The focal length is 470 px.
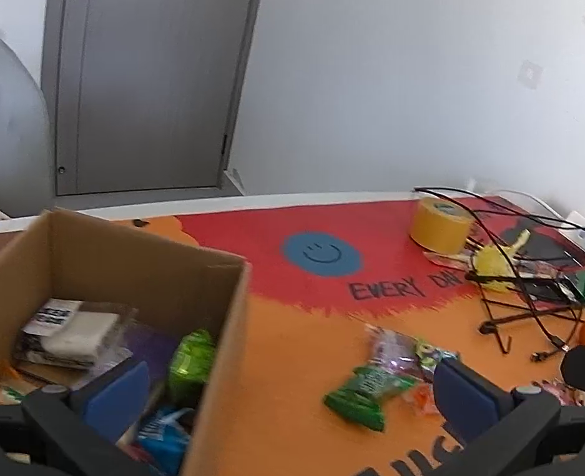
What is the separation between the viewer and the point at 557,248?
0.728 metres

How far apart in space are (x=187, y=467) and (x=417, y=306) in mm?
362

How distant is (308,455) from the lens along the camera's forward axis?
0.992 feet

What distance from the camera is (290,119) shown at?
168.7 centimetres

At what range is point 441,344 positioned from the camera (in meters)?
0.440

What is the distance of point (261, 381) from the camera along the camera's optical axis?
35.5 centimetres

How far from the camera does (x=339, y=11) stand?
4.515ft

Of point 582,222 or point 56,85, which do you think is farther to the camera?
point 56,85

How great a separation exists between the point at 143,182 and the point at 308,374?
1867 mm

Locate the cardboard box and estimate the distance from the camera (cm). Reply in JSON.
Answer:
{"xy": [231, 323], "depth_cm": 25.5}

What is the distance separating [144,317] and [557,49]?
2.957 feet

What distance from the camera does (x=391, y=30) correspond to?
1189mm

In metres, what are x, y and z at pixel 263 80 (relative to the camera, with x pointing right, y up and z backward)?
(-0.121, 0.655, -1.856)

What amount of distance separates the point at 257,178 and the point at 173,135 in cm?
44.3

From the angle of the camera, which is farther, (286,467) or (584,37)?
(584,37)

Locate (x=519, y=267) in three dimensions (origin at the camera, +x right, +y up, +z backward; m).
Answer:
(0.317, -0.040, -0.594)

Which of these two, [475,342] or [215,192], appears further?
[215,192]

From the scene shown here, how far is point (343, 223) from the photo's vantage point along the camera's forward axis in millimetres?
617
